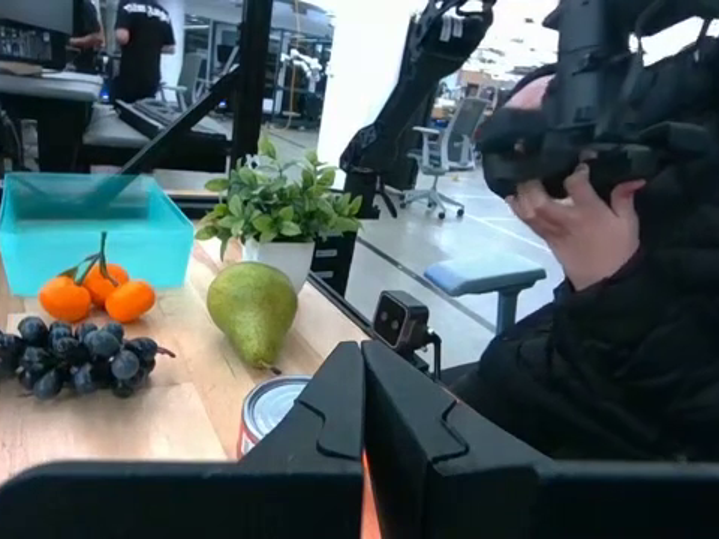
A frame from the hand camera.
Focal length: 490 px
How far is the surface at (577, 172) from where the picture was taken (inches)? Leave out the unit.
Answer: 12.6
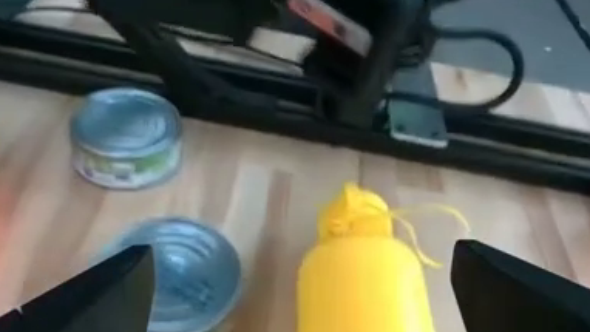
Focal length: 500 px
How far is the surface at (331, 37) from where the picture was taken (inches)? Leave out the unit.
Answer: 9.2
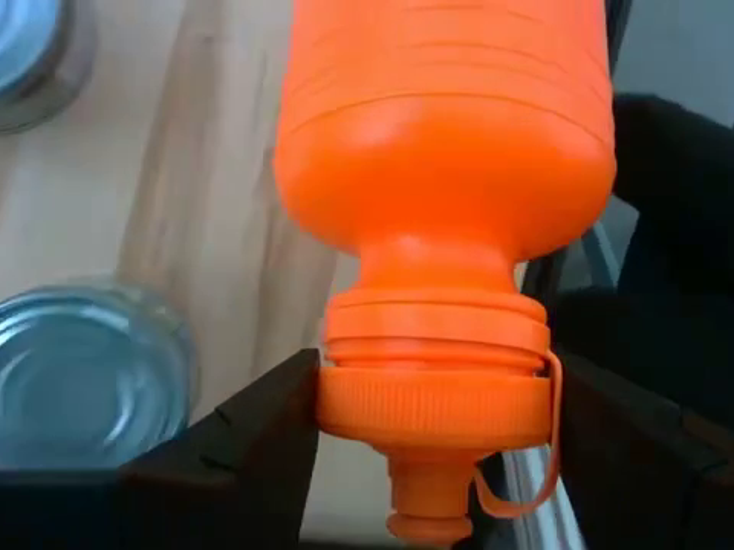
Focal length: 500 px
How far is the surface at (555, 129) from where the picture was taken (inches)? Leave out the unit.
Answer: 3.3
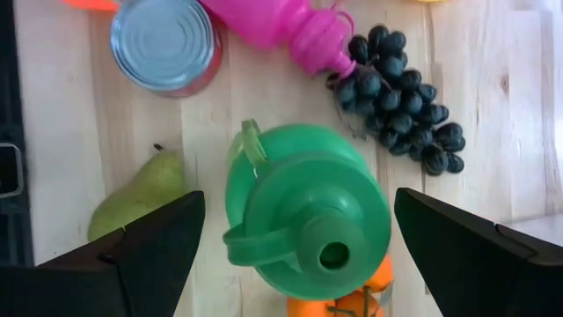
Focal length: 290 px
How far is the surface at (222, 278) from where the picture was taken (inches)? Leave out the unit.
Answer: 10.9
